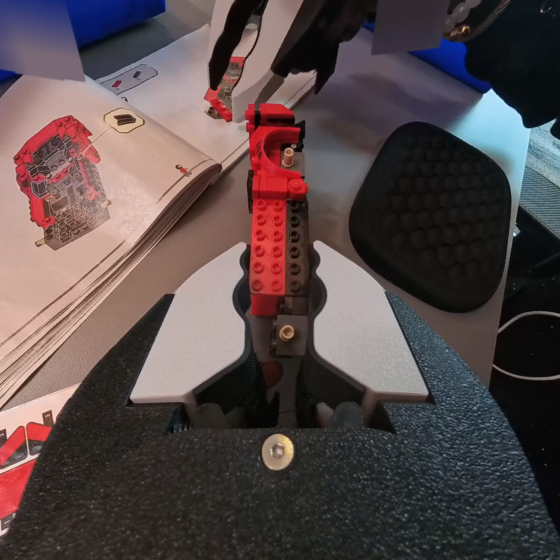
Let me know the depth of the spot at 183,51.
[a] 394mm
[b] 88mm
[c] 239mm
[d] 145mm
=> c
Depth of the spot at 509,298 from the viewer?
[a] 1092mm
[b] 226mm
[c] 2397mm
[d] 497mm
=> b
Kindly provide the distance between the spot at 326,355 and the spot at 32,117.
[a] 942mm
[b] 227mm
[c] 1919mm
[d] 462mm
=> b
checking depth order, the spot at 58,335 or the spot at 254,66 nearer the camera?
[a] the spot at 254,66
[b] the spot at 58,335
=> b
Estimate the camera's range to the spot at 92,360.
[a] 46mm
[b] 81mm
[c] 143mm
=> c
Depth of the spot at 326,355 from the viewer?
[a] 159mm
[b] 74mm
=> b
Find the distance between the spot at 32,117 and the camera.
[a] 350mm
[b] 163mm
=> b
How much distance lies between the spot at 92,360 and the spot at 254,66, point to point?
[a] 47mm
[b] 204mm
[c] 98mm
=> b
